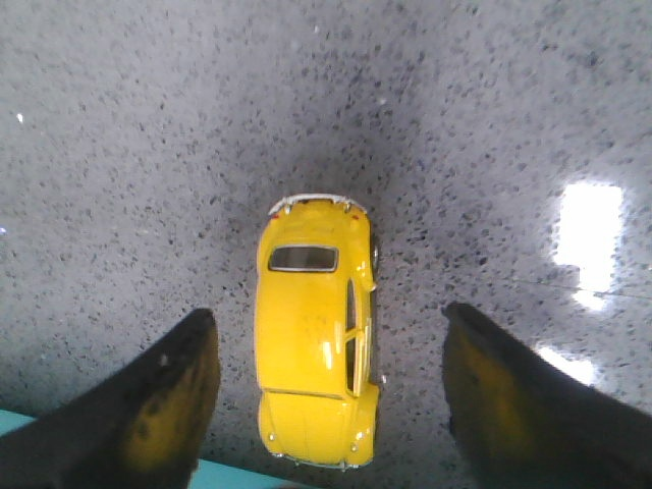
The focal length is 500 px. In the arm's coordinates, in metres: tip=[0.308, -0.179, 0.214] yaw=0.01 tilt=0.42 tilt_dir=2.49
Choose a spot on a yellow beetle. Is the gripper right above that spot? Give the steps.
Yellow beetle: at (318, 255)
Spot straight below the gripper: (395, 287)
Offset right in the image ≈ -0.023 m
Offset up in the image ≈ 0.016 m
Image right, in the arm's axes = (cos(yaw), sin(yaw)) = (cos(0.01), sin(0.01)) = (1.000, 0.010)
Image up, in the arm's axes = (-sin(yaw), cos(yaw)) = (-0.010, 1.000)
Move = offset right × image right + offset up × image up = -0.023 × (1.000, 0.010) + 0.016 × (-0.010, 1.000) = (-0.023, 0.016) m
Target = tip + move = (0.308, -0.179) + (-0.023, 0.016) = (0.285, -0.163) m
Length of the move = √((-0.023)² + 0.016²) = 0.028 m
Lined up (within 0.02 m)? 0.028 ≥ 0.02, so no
